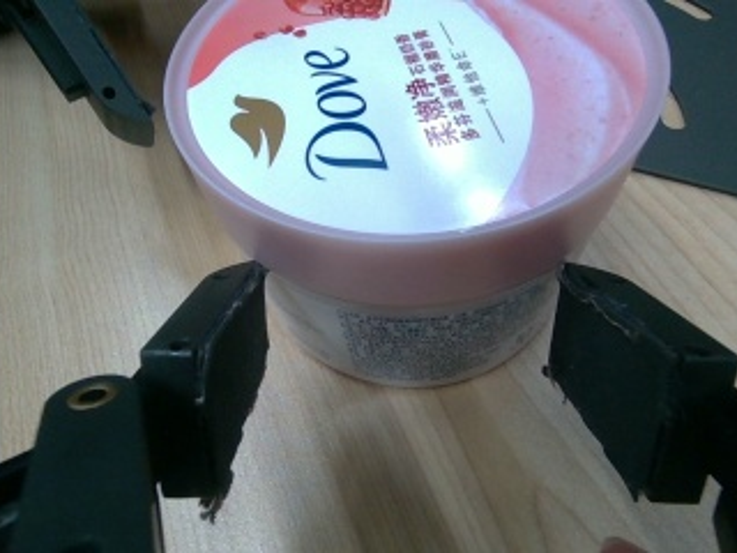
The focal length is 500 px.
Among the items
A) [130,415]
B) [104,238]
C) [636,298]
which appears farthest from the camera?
[104,238]

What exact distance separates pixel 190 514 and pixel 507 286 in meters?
0.10

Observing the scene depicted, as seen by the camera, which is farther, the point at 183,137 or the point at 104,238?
the point at 104,238

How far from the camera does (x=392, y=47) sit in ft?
0.32

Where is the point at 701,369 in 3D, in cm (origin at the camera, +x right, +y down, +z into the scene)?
(4.3, 1.2, 6.5)

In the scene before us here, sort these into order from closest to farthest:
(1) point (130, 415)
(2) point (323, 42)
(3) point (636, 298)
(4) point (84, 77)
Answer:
(1) point (130, 415) → (3) point (636, 298) → (2) point (323, 42) → (4) point (84, 77)

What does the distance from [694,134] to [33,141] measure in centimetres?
24.6

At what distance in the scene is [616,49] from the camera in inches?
3.64

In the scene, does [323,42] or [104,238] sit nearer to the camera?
[323,42]

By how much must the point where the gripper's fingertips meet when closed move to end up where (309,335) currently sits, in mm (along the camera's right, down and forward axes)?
(-21, 8, 10)

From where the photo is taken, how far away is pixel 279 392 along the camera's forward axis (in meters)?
0.14

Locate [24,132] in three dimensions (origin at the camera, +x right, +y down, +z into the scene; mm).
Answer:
(-141, -59, 201)

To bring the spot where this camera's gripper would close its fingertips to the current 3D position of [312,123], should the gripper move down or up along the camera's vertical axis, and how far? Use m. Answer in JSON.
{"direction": "up", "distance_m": 0.034}

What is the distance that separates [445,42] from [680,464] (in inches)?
3.24

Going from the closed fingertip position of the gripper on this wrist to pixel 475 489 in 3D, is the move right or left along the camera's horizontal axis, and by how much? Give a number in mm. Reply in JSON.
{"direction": "right", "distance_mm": 19}

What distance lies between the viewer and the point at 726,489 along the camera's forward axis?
0.06 m

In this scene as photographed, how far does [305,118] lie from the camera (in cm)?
9.1

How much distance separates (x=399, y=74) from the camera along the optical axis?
0.310ft

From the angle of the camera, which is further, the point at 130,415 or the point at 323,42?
the point at 323,42

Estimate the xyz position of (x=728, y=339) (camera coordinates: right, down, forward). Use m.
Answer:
(0.096, 0.017, 0.135)

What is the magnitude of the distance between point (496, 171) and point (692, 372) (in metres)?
0.04

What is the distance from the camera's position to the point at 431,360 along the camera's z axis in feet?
0.38

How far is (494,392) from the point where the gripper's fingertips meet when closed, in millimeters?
41

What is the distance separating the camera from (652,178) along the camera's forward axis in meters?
0.16

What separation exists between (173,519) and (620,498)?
0.11 meters

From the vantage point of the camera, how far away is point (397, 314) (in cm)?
9.6

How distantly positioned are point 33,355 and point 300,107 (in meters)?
0.12
